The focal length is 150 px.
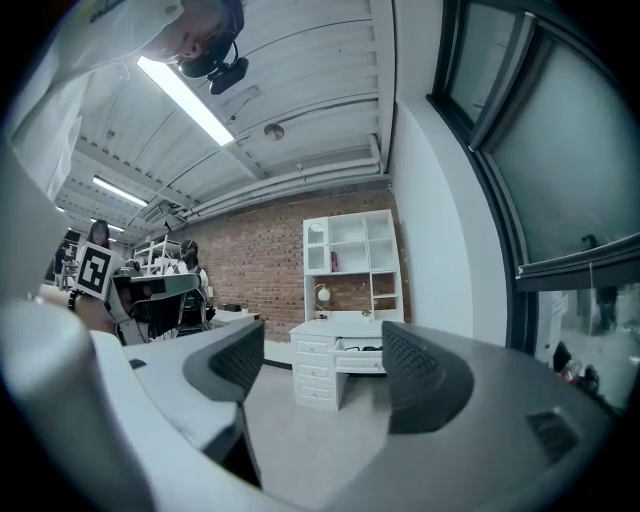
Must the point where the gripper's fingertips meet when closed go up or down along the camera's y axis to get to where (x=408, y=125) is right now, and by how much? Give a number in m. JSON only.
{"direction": "up", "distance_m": 1.143}

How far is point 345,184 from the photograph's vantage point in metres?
2.203

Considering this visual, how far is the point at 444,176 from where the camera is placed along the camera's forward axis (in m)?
0.702

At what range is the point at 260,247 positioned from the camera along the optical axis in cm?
234.8

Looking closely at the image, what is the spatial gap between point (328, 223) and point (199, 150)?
2218 mm

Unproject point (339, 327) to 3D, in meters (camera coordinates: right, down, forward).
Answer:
(0.165, 0.724, 1.338)

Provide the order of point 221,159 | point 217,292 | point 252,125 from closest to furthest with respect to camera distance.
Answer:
point 252,125 → point 221,159 → point 217,292

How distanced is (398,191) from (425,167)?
0.871 m

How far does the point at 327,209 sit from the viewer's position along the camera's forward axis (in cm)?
218.1

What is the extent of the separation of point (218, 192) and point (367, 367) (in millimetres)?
3687

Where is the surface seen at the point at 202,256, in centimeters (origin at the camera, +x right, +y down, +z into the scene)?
(-252.7, 11.6, 271.9)

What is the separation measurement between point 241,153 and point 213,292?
2440 mm

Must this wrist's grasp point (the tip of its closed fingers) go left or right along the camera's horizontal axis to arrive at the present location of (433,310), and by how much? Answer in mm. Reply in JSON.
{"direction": "right", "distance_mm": 898}

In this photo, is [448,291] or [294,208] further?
[294,208]

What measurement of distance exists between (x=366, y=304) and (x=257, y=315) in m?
1.604

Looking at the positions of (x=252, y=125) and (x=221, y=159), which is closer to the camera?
(x=252, y=125)

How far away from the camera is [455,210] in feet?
2.170

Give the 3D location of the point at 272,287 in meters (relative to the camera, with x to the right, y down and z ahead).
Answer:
(-0.734, 0.541, 2.150)

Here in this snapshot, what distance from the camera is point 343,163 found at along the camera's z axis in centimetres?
172.6

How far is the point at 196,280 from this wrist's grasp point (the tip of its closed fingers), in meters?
0.200

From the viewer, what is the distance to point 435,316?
964 millimetres

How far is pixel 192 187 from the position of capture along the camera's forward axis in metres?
2.387

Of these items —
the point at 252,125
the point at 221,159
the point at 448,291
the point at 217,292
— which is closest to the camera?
the point at 448,291

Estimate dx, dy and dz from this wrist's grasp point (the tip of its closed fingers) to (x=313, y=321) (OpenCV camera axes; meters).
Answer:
(-0.089, 0.737, 1.497)

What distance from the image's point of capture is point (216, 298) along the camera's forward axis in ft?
7.850

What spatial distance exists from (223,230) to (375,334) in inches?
120.43

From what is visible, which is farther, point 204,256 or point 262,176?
point 204,256
